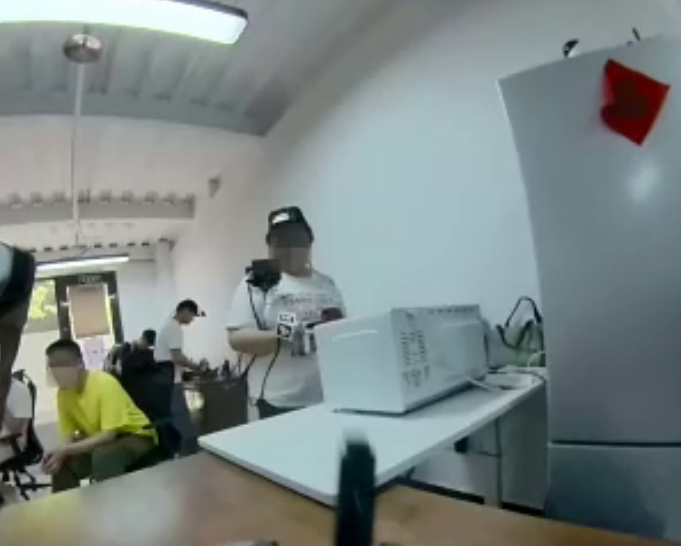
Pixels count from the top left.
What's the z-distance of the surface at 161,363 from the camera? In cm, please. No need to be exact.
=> It's about 221 cm away.
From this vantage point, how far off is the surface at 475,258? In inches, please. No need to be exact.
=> It's 61 in away.
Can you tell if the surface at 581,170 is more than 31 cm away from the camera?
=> yep
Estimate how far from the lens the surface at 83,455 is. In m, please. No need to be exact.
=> 1.48 m or so.
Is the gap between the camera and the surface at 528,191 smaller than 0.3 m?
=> nope
